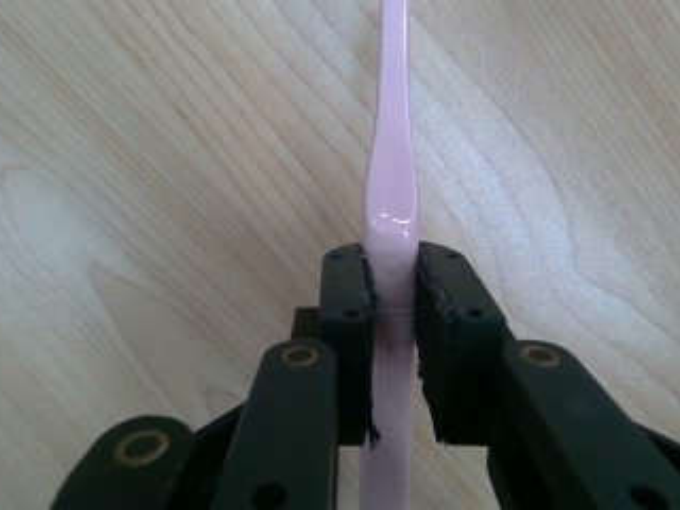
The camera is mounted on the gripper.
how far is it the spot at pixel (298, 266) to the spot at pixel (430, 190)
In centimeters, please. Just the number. 5.0
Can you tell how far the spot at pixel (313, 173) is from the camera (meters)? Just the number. 0.150
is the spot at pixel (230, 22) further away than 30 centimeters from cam no
